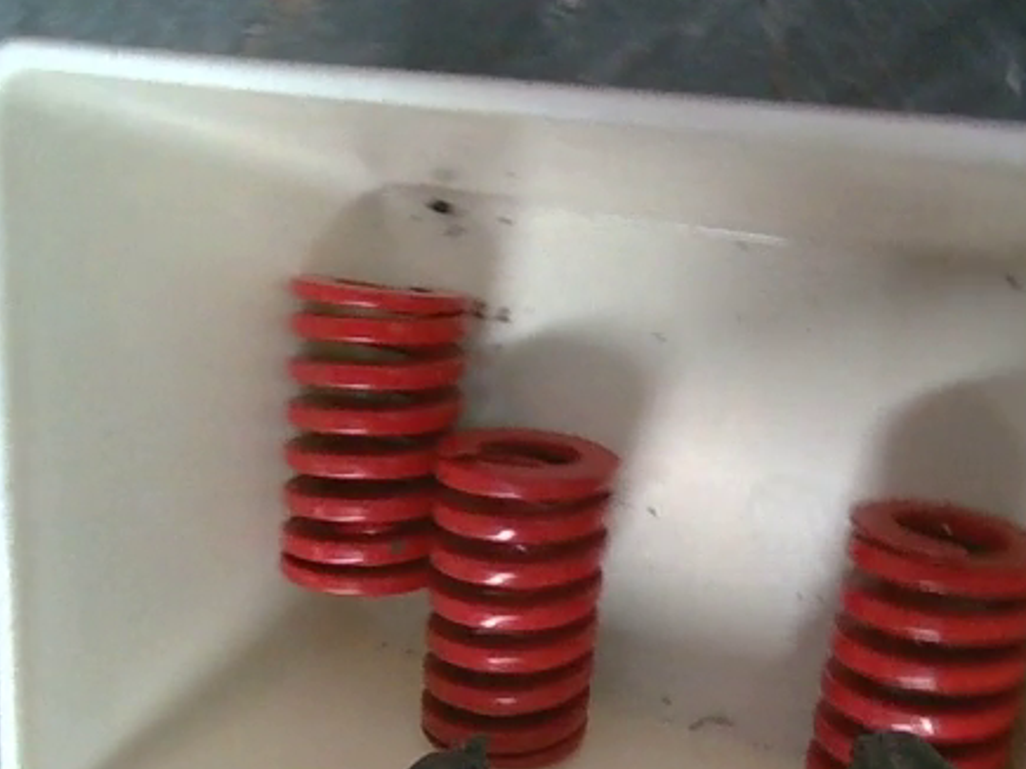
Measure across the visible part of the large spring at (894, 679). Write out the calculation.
Physical span ≈ 2.8 cm
Opposite edges: (826, 666), (1020, 703)
Span in the image = sqrt((1020 - 826)^2 + (703 - 666)^2) = 197 px
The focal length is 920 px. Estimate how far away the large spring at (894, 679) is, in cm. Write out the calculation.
Depth = focal length * physical span / span in the image = 920 * 2.8 / 197 = 13.1 cm
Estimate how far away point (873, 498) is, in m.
0.152
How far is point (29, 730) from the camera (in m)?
0.127
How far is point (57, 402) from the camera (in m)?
0.120
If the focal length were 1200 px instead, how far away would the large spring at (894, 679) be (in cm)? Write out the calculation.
Depth = focal length * physical span / span in the image = 1200 * 2.8 / 197 = 17.1 cm
